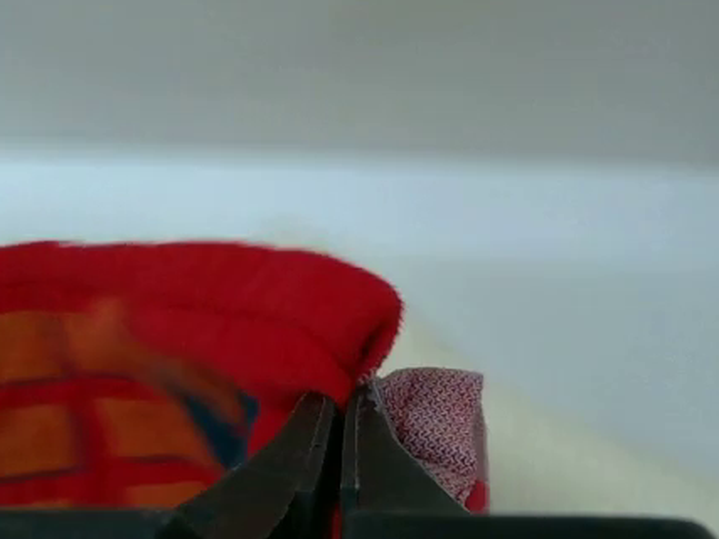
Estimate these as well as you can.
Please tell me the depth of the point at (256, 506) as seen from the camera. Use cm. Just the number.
7.7
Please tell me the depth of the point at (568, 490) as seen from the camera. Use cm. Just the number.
44.5
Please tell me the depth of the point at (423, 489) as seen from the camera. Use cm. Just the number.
8.3
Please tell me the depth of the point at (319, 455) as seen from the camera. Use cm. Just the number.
9.6
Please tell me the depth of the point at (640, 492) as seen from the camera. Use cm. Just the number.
44.7
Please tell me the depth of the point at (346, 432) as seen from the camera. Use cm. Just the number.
10.9
